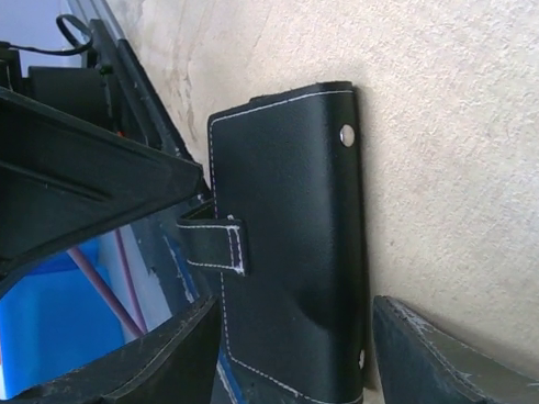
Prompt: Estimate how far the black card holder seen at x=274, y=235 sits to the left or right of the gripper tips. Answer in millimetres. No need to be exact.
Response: left: 7

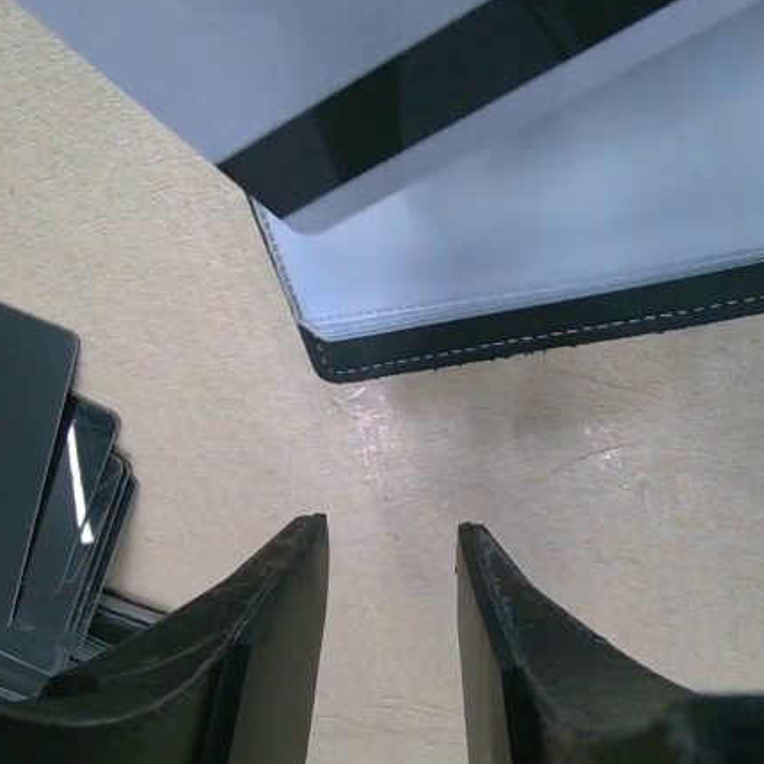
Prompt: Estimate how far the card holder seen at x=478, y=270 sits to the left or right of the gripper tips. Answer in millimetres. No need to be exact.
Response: right: 17

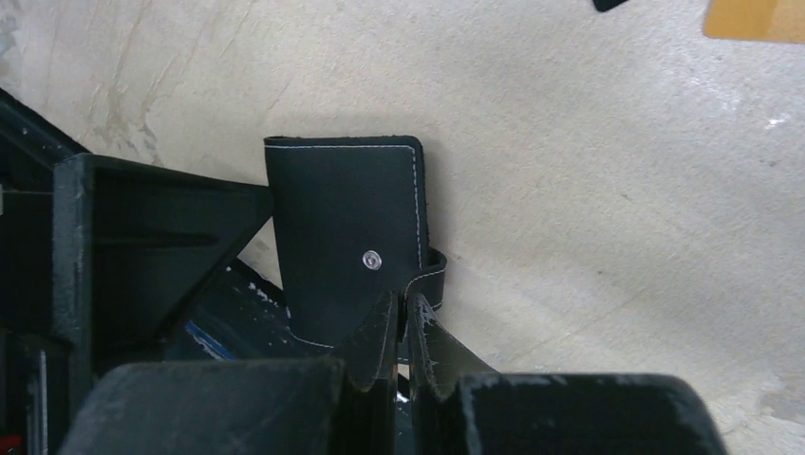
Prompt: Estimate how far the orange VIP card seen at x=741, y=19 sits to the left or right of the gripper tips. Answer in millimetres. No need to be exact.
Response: right: 98

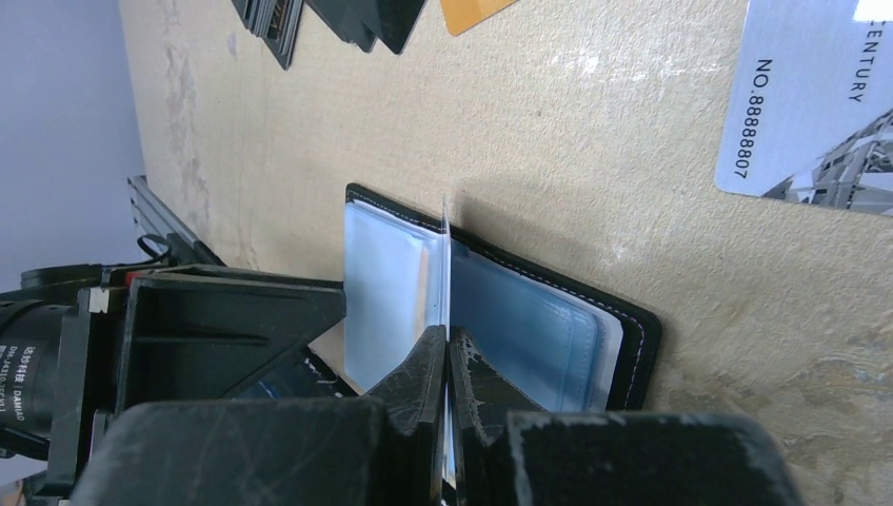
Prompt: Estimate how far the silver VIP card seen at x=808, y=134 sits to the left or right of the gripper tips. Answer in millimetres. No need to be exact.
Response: right: 74

